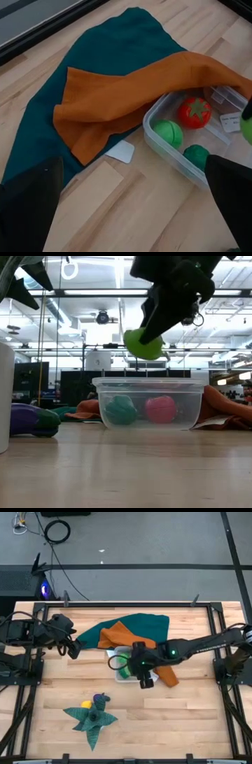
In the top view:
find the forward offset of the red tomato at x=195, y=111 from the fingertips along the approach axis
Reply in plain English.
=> Looks like 26.6 centimetres.
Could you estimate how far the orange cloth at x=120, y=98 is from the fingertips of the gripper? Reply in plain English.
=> My estimate: 26.5 centimetres.
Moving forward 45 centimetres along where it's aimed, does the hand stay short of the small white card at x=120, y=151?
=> Nope.
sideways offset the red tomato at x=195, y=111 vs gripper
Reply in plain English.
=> Roughly 12.3 centimetres to the right for the red tomato at x=195, y=111.
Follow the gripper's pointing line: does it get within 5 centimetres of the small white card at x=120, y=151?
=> Nope.
